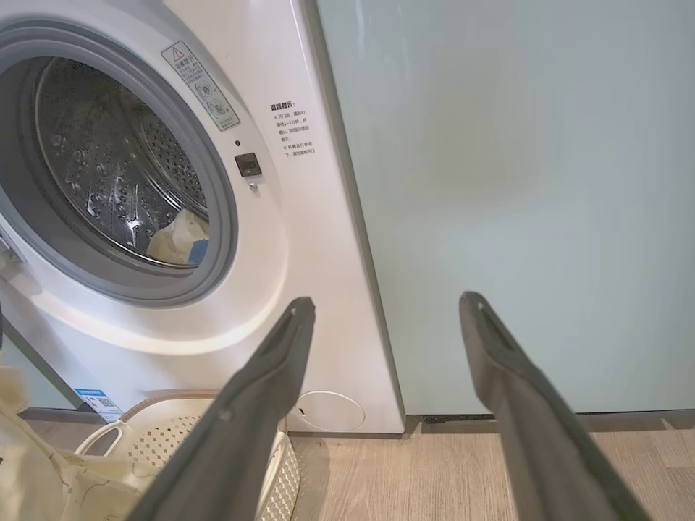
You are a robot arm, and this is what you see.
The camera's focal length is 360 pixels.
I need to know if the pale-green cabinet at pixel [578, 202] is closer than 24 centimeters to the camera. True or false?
False
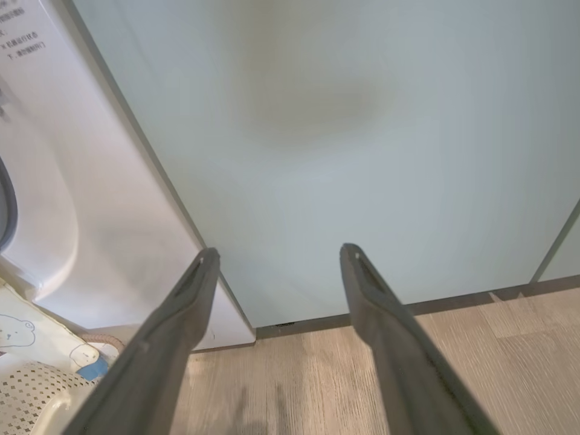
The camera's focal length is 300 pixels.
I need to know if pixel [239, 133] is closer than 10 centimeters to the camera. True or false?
False
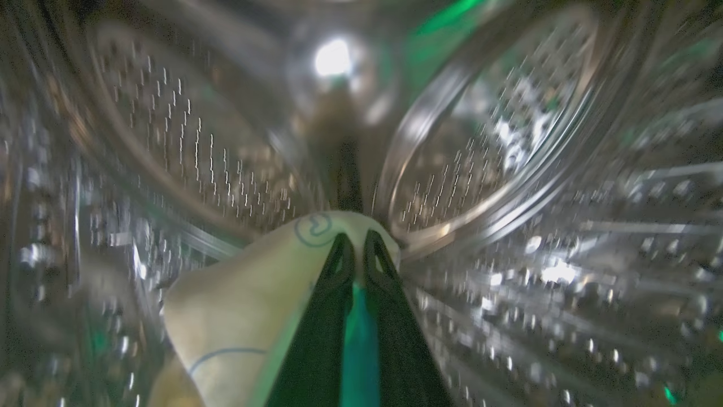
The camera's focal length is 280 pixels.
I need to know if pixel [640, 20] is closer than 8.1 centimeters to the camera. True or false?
False
